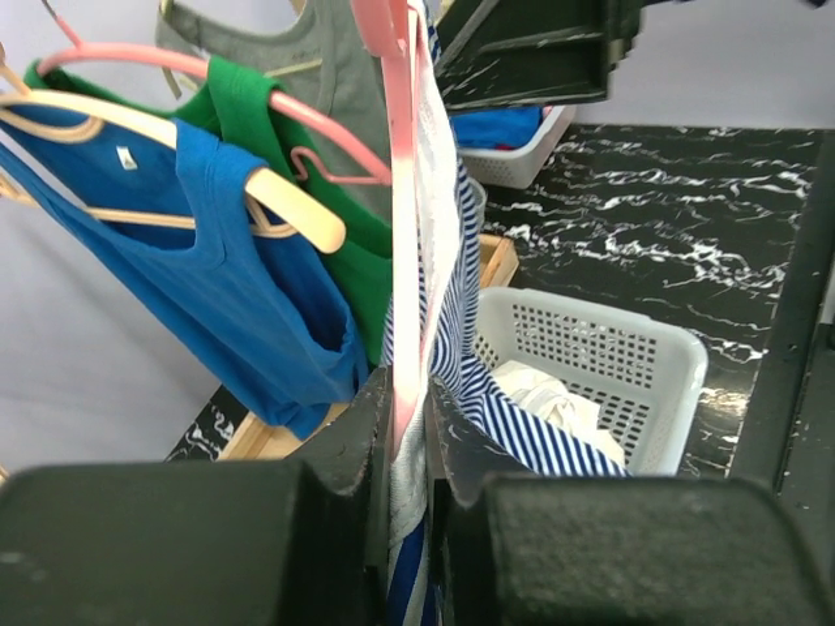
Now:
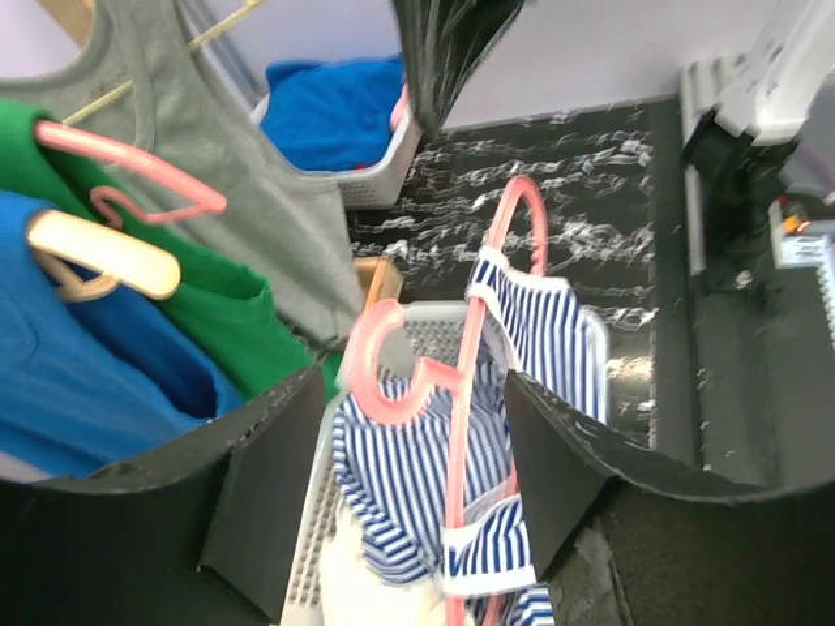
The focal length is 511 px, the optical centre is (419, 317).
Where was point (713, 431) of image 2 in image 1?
[793, 482]
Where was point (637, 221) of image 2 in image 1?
[771, 257]
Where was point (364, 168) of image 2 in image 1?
[507, 150]
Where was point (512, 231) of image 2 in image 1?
[636, 240]
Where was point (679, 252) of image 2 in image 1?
[810, 299]
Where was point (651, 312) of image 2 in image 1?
[760, 352]
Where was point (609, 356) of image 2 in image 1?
[704, 384]
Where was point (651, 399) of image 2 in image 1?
[736, 436]
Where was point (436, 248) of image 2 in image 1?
[557, 240]
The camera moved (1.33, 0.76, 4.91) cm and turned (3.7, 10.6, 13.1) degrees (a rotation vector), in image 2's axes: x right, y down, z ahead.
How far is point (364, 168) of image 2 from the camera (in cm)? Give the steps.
In image 1: (507, 150)
Lens distortion: small
With the camera's turn undone = (507, 150) rotated by (-3.7, -10.6, -13.1) degrees = (376, 182)
Shift in y = 182 − 168 = 14 px
Pixels from centre = 182 − 317 = -135 px
Depth = (focal length × move down − pixels from centre × move ahead) ÷ shift = (511 × 0.76 − (-135) × 4.91) ÷ 14 = (388.36 − (-662.85)) ÷ 14 = 1051.21 ÷ 14 = 75.1 cm
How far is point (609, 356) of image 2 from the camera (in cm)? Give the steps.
In image 1: (704, 384)
Lens distortion: small
With the camera's turn undone = (704, 384) rotated by (-3.7, -10.6, -13.1) degrees = (603, 359)
Shift in x = 603 − 609 = -6 px, too small to triangulate
Depth ≈ 55.6 cm
